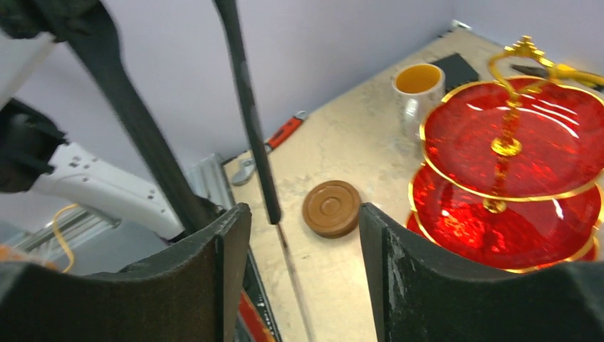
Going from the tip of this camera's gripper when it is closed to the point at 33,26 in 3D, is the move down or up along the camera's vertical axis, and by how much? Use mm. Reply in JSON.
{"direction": "up", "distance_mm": 68}

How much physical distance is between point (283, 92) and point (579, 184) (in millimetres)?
632

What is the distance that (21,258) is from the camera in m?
0.68

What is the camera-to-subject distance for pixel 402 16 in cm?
75.6

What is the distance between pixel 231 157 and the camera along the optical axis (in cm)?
83.6

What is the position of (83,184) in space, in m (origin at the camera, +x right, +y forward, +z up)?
(-0.288, 0.394, -0.010)

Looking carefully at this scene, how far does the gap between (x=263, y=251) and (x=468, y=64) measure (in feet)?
1.92

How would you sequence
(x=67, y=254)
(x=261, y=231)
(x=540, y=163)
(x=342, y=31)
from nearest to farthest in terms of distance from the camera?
(x=540, y=163)
(x=261, y=231)
(x=342, y=31)
(x=67, y=254)

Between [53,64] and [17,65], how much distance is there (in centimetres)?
38.8

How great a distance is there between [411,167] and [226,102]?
1.457 feet

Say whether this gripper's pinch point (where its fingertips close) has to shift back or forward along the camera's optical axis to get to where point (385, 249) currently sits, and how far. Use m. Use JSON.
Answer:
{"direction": "back", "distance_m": 0.051}

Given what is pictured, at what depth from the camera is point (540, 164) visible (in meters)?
0.27

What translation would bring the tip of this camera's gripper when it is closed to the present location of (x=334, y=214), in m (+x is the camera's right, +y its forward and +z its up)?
(0.049, 0.405, -0.053)

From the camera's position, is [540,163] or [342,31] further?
[342,31]

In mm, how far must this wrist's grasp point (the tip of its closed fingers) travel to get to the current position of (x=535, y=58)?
212

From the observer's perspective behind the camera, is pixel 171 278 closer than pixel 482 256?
Yes

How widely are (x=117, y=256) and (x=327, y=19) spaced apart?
28.78 inches

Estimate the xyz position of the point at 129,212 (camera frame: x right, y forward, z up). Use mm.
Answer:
(-257, 443, -53)

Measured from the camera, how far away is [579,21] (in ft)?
1.82

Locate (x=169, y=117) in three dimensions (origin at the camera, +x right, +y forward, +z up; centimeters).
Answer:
(-31.8, 71.0, 13.6)

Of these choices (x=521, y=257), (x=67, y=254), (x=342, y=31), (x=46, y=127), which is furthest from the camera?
(x=67, y=254)

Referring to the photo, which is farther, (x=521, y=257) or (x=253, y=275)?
(x=253, y=275)

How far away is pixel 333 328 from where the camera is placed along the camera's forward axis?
47.1cm

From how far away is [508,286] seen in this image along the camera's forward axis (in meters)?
0.04

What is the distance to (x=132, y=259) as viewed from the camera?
2.285 ft

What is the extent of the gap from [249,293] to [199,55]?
48.8cm

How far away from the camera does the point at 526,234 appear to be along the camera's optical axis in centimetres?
34.4
